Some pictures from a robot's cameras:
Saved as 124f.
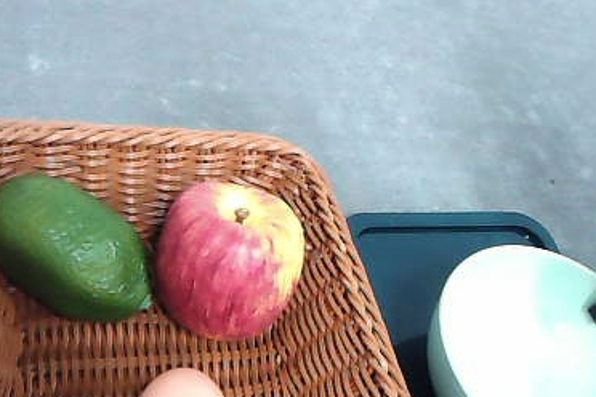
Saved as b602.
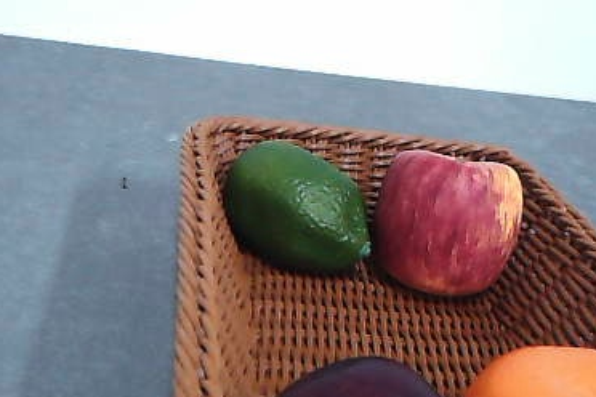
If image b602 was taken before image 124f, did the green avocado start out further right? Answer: yes
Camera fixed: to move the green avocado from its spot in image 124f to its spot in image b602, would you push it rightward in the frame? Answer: yes
